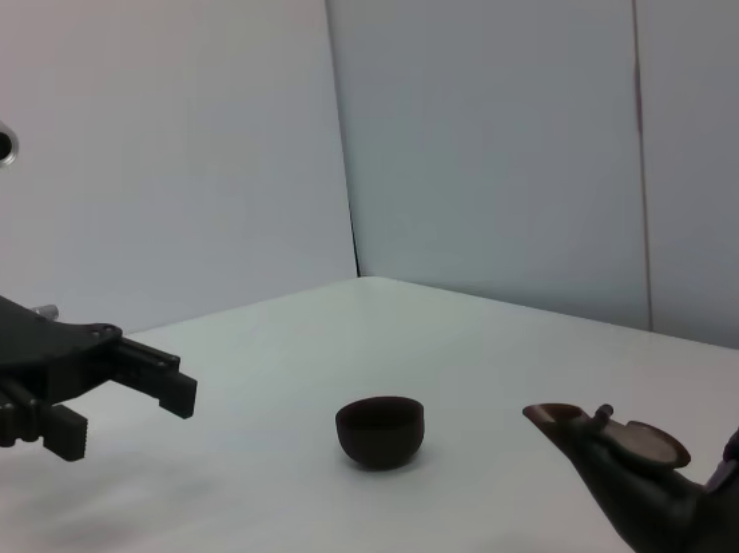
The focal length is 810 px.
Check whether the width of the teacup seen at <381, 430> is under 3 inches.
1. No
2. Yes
2.

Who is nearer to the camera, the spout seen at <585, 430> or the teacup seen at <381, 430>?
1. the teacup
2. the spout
2.

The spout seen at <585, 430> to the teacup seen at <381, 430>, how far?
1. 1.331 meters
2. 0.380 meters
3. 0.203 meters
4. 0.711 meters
3.

